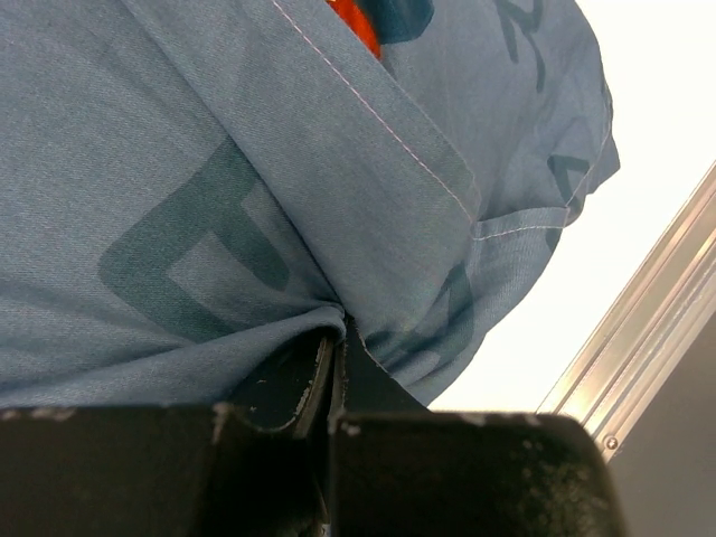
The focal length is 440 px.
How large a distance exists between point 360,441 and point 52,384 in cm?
10.1

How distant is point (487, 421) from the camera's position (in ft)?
0.108

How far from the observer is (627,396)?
36.7 cm

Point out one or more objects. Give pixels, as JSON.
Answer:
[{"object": "stitched hem", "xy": [380, 124]}]

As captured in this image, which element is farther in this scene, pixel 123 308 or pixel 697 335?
pixel 697 335

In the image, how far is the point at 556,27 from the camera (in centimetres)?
22.4

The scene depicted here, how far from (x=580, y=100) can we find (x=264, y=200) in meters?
0.203

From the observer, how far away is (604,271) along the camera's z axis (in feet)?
1.124

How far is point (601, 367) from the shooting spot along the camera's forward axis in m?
0.357

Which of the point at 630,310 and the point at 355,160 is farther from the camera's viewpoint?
the point at 630,310

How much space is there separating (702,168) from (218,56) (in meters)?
0.399

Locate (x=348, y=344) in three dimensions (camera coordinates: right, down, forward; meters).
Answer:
(-0.002, 0.018, 0.115)

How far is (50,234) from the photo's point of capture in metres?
0.102

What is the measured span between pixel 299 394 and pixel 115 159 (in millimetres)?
74

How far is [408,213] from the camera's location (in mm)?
136

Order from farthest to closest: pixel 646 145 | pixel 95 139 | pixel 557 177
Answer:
pixel 646 145 > pixel 557 177 > pixel 95 139

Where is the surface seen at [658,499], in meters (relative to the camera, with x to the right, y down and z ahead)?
(0.271, 0.201, 0.389)

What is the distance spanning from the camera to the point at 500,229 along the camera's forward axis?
19.8 cm
